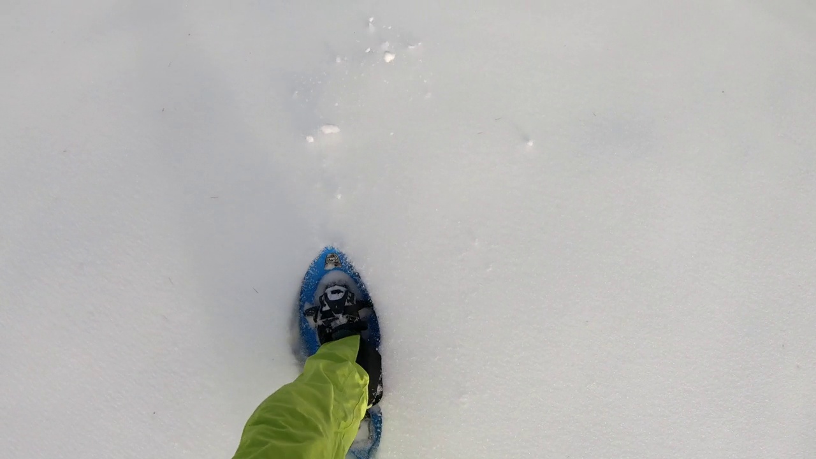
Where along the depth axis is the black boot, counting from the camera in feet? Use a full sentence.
The black boot is at a depth of 4.1 ft.
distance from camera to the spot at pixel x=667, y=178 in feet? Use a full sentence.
As far as I can tell, the spot at pixel x=667, y=178 is 4.3 ft from the camera.
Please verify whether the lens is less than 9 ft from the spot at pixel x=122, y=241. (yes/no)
Yes.
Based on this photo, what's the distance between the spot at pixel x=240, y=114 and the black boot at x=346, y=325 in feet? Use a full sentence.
distance from the spot at pixel x=240, y=114 to the black boot at x=346, y=325 is roughly 1.9 ft
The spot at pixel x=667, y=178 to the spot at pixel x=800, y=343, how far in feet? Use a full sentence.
The distance from the spot at pixel x=667, y=178 to the spot at pixel x=800, y=343 is 1.7 ft.
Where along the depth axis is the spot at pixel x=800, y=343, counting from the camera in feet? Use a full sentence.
In camera coordinates, the spot at pixel x=800, y=343 has a depth of 4.2 ft.
